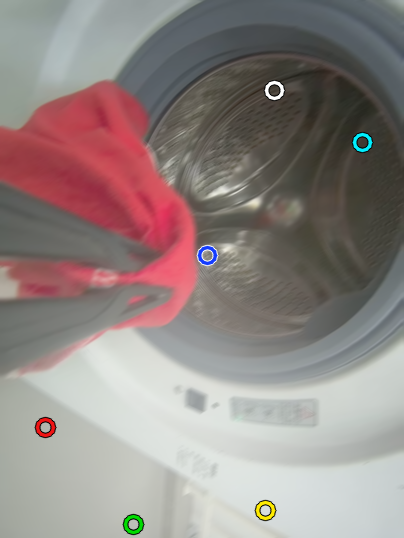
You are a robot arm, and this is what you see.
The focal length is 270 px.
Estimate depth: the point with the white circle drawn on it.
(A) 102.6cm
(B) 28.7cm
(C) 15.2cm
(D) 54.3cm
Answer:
(D)
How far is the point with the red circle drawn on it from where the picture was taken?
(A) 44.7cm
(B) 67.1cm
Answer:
(B)
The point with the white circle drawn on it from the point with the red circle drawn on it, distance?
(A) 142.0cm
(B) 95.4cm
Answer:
(B)
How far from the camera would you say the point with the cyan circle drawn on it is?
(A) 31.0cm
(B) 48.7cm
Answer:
(B)
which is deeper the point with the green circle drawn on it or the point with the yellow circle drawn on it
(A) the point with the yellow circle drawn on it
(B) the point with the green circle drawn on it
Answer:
(B)
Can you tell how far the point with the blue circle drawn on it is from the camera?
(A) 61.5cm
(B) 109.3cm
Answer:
(A)
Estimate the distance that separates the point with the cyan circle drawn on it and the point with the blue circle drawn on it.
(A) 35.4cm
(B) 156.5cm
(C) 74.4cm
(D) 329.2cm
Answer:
(A)
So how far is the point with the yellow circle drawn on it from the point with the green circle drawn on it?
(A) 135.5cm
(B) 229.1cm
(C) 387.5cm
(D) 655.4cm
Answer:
(A)
